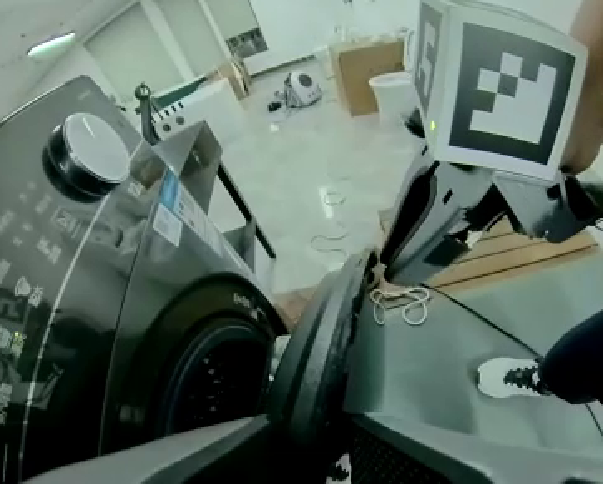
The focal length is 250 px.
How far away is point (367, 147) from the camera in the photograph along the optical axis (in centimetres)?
203.0

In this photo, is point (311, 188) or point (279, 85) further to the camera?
point (279, 85)

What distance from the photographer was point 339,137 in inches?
89.24

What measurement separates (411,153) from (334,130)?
0.844 metres

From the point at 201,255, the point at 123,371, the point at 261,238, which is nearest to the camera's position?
the point at 123,371

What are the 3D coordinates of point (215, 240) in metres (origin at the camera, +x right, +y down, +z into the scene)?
(-0.112, -0.004, 0.320)

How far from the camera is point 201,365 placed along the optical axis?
0.225 meters

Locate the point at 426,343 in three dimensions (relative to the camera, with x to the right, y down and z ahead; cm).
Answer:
(39.7, 30.7, 69.2)

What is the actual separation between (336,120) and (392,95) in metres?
0.662

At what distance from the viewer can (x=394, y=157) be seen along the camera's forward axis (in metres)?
1.843

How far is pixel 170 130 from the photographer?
281.7 cm

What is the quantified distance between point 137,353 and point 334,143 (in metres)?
2.303

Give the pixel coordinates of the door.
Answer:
[326, 343]

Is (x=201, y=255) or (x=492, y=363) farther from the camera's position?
(x=492, y=363)

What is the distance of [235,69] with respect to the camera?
3896mm

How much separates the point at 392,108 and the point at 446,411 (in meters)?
2.288

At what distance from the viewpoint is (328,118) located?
2.584 meters

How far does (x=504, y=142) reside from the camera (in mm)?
90
